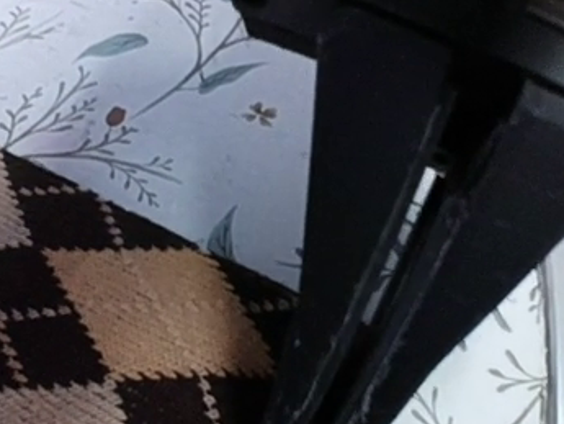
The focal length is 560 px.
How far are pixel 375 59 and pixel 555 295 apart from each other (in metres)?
0.120

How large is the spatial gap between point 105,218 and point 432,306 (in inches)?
3.03

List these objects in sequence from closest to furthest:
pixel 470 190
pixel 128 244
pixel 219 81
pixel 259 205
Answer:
pixel 470 190 < pixel 128 244 < pixel 259 205 < pixel 219 81

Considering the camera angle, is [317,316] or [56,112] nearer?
[317,316]

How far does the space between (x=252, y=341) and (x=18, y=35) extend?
13.1 cm

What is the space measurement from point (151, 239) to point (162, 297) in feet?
0.049

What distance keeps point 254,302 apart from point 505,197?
0.203 feet

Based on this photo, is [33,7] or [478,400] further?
[33,7]

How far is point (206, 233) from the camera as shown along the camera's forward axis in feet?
0.457

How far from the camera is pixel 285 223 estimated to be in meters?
0.148

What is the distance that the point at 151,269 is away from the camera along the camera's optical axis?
0.118 m

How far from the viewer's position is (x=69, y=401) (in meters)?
0.094

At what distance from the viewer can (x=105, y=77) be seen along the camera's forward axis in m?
0.165

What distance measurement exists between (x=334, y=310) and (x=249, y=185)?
7.3 centimetres

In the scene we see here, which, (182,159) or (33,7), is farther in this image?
(33,7)

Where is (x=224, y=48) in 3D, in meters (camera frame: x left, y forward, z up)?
(0.020, 0.189, 0.057)

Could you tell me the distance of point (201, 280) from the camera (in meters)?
0.119

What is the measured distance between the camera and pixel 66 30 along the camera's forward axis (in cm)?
17.5

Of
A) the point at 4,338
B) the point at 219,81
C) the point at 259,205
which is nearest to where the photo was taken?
the point at 4,338

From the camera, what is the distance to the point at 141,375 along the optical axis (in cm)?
10.2

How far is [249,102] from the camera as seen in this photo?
174 mm

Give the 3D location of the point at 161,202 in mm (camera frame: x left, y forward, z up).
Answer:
(31, 141, 3)

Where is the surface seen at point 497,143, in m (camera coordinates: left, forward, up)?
(-0.030, 0.074, 0.010)
